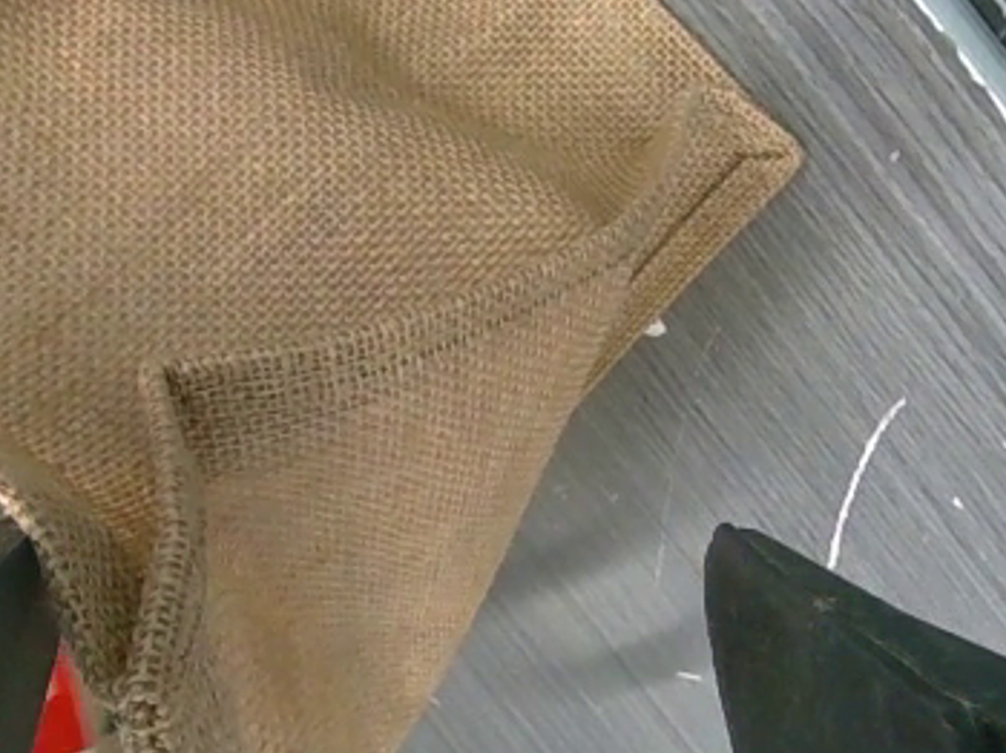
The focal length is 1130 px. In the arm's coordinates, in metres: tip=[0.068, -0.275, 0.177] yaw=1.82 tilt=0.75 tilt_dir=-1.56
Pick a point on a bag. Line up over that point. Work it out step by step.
Bag: at (214, 216)
Where the gripper would land: (917, 114)
Gap right in the picture ≈ -0.079 m
Gap up in the picture ≈ -0.002 m
Picture right, in the arm's axes = (cos(yaw), sin(yaw)) = (cos(1.82), sin(1.82)) = (-0.247, 0.969)
Picture up, in the arm's axes = (-sin(yaw), cos(yaw)) = (-0.969, -0.247)
Move = gap right · picture right + gap up · picture up = -0.079 · (-0.247, 0.969) + (-0.002) · (-0.969, -0.247) = (0.021, -0.076) m
New position = tip + move = (0.068, -0.275) + (0.021, -0.076) = (0.089, -0.351) m
Length of the move = √(0.021² + (-0.076)²) = 0.079 m
Lined up to begin with (within 0.02 m)? 0.079 ≥ 0.02, so no
